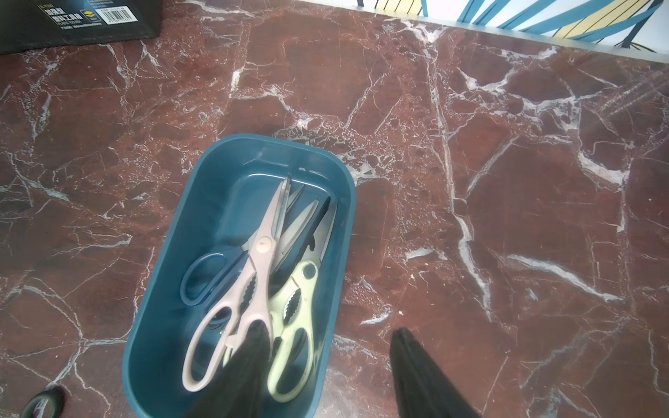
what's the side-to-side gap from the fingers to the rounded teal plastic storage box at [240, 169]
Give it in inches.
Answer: left by 4.3 in
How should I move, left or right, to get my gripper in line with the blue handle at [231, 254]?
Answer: left
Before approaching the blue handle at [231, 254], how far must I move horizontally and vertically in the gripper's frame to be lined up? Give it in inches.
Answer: left by 4.2 in, then down by 2.7 in
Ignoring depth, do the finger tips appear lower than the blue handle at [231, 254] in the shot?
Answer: yes
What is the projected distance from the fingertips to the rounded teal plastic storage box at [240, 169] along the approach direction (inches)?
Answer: 8.2 in
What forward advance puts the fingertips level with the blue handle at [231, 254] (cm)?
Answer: 14.1 cm
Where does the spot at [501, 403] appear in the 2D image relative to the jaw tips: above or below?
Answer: below
